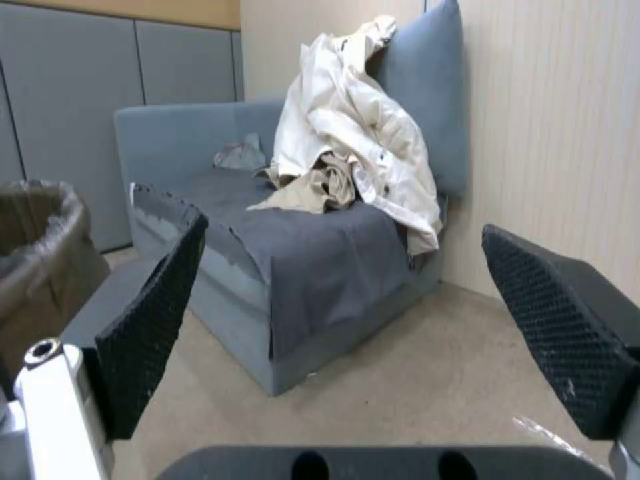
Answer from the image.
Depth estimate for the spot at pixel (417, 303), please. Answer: 108 centimeters
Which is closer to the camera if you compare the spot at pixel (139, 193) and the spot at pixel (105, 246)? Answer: the spot at pixel (139, 193)
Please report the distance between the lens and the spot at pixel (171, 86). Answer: 171 centimeters
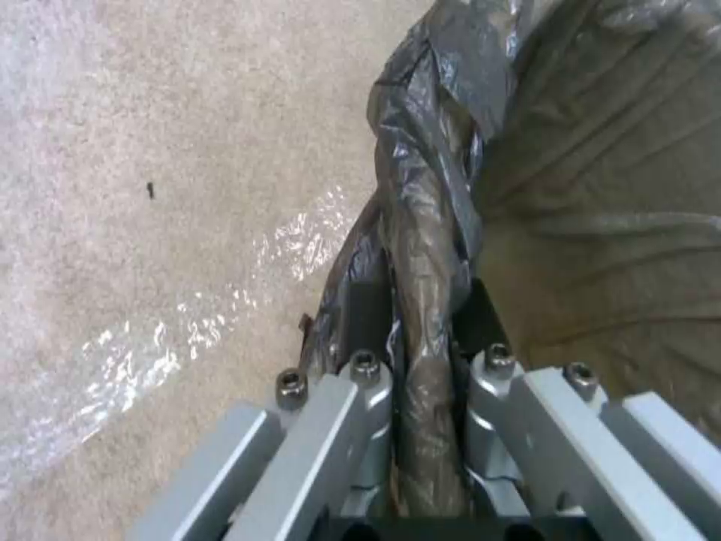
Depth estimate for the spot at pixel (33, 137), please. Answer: 26 centimeters
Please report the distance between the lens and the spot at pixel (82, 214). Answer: 26 centimeters
